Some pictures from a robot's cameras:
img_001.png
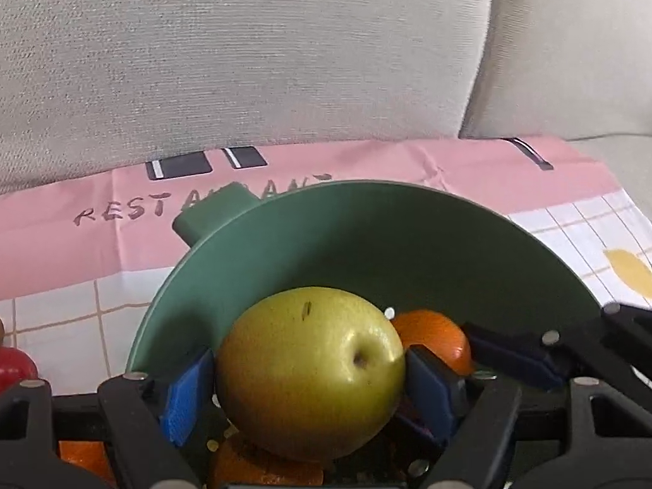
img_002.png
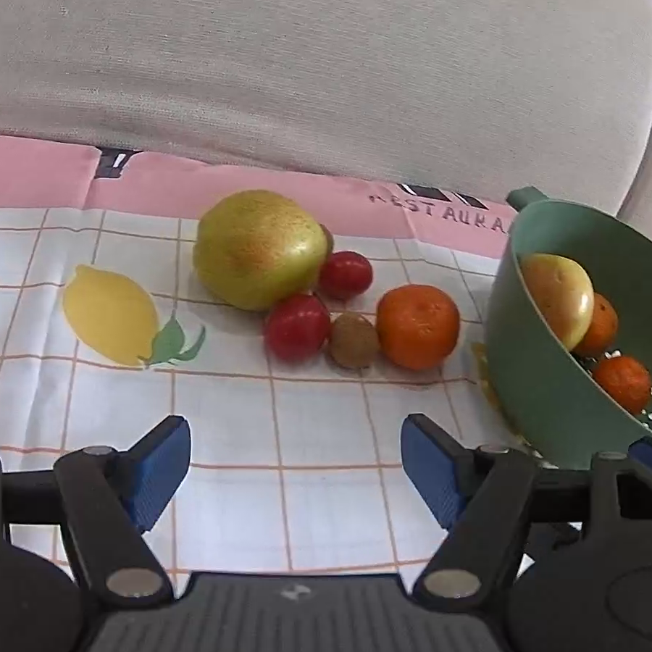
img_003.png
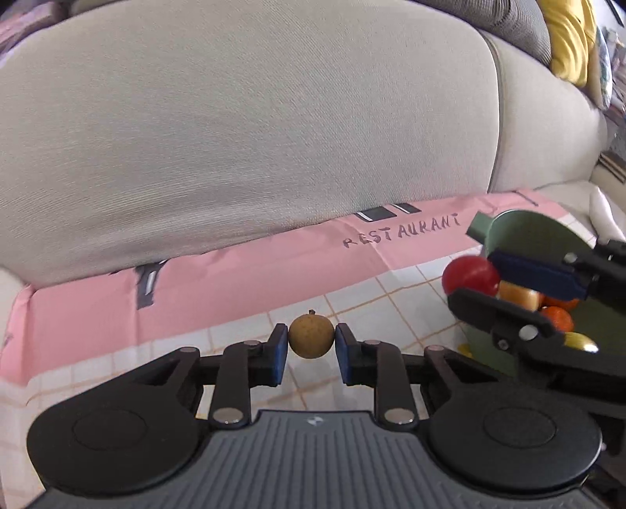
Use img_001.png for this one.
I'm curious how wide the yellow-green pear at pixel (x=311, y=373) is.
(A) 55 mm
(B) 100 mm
A
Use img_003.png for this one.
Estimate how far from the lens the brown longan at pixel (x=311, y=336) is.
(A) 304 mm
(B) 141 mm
B
